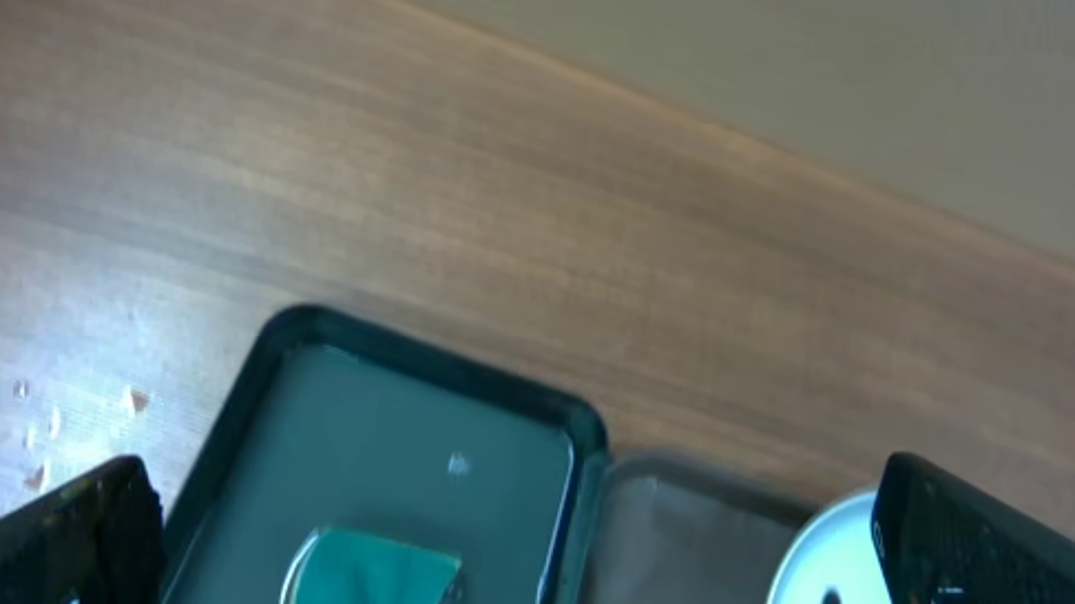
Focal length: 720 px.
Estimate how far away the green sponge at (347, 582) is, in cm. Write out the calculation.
Physical span ≈ 7.5 cm
Opposite edges: (286, 582), (452, 582)
Span in the image = 452 - 286 = 166 px
Distance = focal length × physical span / span in the image = 720 × 7.5 / 166 = 32.5 cm
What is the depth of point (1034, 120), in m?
0.481
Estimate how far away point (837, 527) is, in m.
0.380
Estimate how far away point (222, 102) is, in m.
0.467
